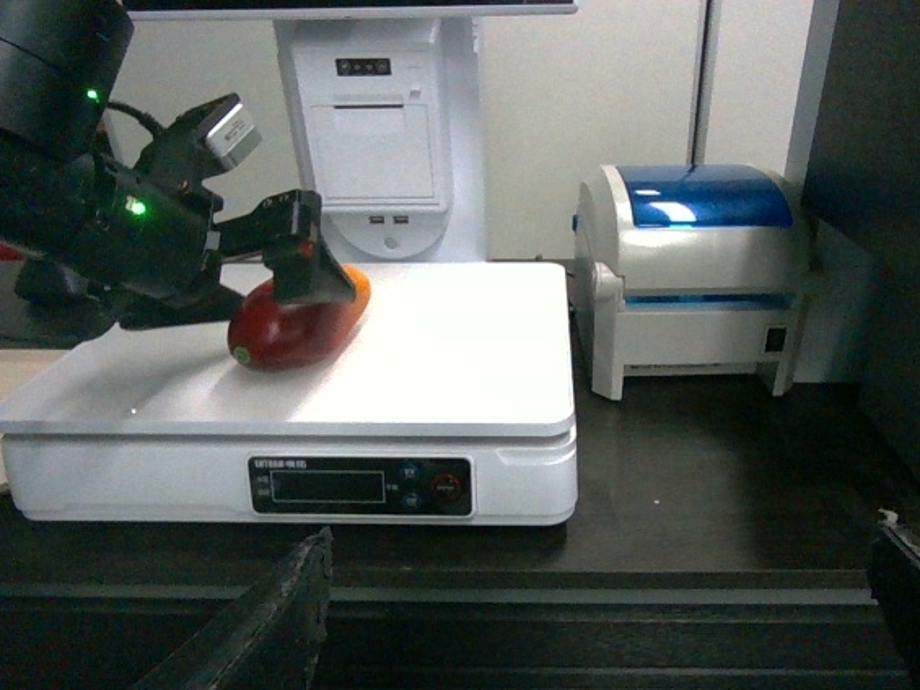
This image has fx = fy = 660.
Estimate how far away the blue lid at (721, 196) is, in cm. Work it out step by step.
True size ≈ 12.0 cm
Edge pixels: (629, 196), (784, 196)
Size in pixels = 784 - 629 = 155 px
Depth = focal length × true size / size in pixels = 660 × 12.0 / 155 = 51.1 cm
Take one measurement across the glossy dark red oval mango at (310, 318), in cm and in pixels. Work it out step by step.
True size ≈ 9.1 cm
Edge pixels: (228, 334), (365, 308)
Size in pixels = √((365 - 228)² + (334 - 308)²) = 139 px
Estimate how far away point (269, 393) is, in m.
0.400
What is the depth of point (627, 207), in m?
0.509
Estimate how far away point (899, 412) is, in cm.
48.9
